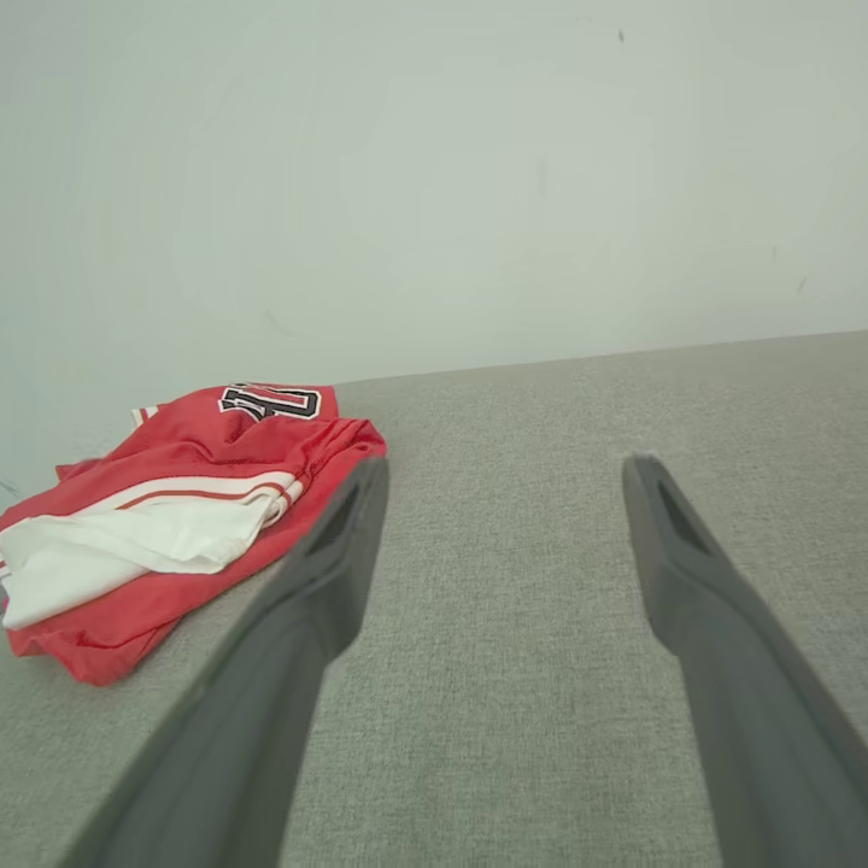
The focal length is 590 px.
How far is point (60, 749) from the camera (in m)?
0.232
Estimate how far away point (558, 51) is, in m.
0.528
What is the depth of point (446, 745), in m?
0.210
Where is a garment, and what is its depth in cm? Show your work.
Position in the image: (163, 520)
Opposite edges: (7, 634), (330, 390)
Apparent span = sqrt((330 - 7)**2 + (634 - 390)**2) = 405 px
Physical span ~ 21.4 cm
Depth = focal length * physical span / apparent span = 590 * 21.4 / 405 = 31.2 cm
